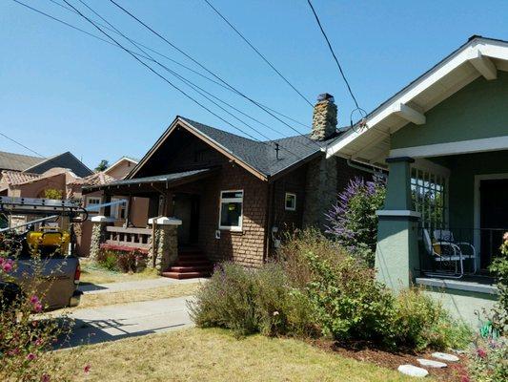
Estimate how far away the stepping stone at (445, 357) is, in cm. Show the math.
Endpoints: (431, 354), (459, 359)
True size ≈ 38.8 cm
Size in the image = sqrt((459 - 431)^2 + (359 - 354)^2) = 28 px
Focal length ≈ 380 px
Distance = focal length * true size / size in the image = 380 * 38.8 / 28 = 526.6 cm
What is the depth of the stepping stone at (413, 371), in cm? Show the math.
Endpoints: (398, 366), (427, 375)
True size ≈ 36.9 cm
Size in the image = sqrt((427 - 398)^2 + (375 - 366)^2) = 30 px
Distance = focal length * true size / size in the image = 380 * 36.9 / 30 = 467.4 cm
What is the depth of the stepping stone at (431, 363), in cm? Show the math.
Endpoints: (416, 360), (447, 366)
True size ≈ 39.4 cm
Size in the image = sqrt((447 - 416)^2 + (366 - 360)^2) = 32 px
Distance = focal length * true size / size in the image = 380 * 39.4 / 32 = 467.9 cm
